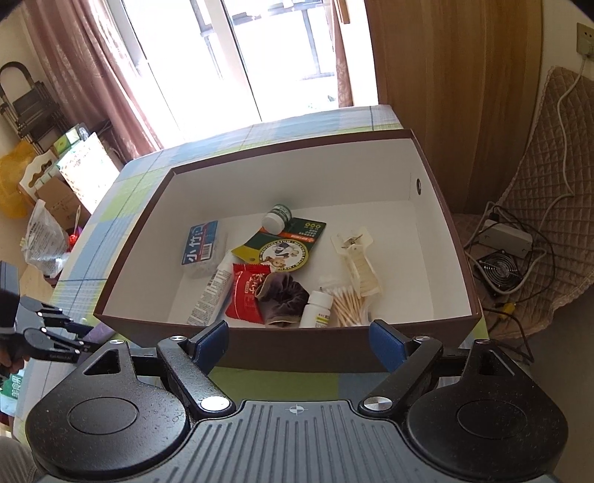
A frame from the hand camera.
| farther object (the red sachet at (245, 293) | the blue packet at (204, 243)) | The blue packet |
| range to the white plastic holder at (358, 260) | 0.280 meters |
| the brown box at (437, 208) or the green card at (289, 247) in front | The brown box |
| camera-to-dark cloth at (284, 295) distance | 0.301 meters |
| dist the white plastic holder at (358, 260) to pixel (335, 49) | 1.333 meters |
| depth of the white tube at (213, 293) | 0.333 meters |
